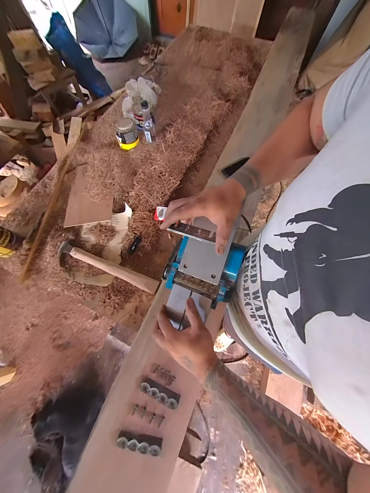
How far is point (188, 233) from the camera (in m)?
0.324
